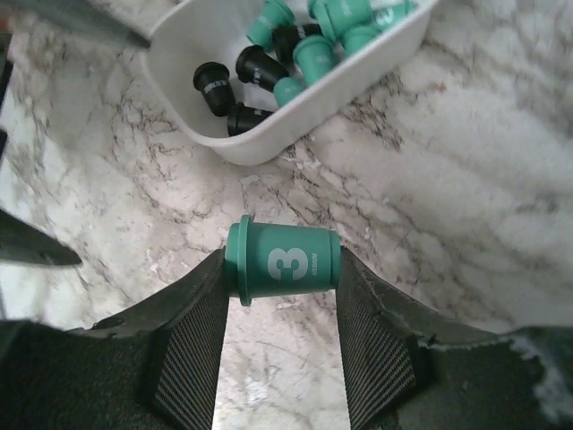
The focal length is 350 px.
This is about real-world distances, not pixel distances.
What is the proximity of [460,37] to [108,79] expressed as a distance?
14.51 inches

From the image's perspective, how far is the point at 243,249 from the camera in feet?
0.423

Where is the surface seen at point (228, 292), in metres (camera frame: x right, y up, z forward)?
(-0.023, -0.029, 0.134)

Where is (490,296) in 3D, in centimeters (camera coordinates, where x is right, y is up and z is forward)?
(14.2, -5.6, 24.6)

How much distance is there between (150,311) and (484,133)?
292 mm

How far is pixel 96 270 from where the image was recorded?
322 mm

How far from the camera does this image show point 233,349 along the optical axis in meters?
0.273

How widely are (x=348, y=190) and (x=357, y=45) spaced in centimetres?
12.4

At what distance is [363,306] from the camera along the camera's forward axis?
0.093 meters

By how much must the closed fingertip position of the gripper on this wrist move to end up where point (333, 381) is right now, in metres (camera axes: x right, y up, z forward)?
(0.038, -0.100, 0.102)

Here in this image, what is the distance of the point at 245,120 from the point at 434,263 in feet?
0.616

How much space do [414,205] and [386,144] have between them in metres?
0.059

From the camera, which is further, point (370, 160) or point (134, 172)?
point (134, 172)

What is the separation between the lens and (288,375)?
0.259 meters

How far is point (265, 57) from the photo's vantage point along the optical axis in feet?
1.035

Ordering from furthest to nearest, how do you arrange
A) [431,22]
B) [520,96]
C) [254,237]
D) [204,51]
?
[204,51], [431,22], [520,96], [254,237]

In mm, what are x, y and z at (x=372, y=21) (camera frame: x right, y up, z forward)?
(72, 169, 302)

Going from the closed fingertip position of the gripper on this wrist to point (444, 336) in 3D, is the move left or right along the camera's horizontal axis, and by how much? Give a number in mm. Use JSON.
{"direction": "right", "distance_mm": 33}

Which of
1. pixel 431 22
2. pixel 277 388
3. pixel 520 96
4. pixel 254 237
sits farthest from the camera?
pixel 431 22

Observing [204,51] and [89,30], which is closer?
[89,30]

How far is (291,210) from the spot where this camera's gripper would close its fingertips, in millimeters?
152

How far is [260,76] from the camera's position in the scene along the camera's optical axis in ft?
1.027

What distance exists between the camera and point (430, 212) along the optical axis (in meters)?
0.273

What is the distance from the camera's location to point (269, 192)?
0.308 m

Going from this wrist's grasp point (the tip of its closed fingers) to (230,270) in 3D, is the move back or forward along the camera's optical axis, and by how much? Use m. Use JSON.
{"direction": "back", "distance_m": 0.019}

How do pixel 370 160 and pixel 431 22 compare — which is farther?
pixel 431 22

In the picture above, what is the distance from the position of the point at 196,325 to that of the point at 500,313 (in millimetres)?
232
